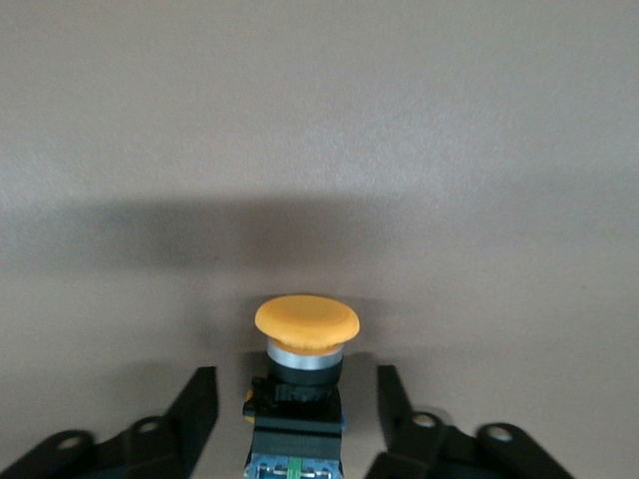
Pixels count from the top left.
How far away does the spot at pixel (339, 335) sit from the point where this was shot, in metres? Reply in plain English.
The camera is separated from the spot at pixel (339, 335) by 0.140 meters.
Give an estimate of the distance between the spot at pixel (127, 260) and the spot at pixel (509, 306). (in metres) Reply in plain English.
The straight-line distance between the spot at pixel (127, 260) and the spot at pixel (509, 306) is 0.162 meters.
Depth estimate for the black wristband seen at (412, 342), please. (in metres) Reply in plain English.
No black wristband in view, so I can't say.
At which pixel can you see a button, and how far away, in metres?
(307, 319), 0.143 meters
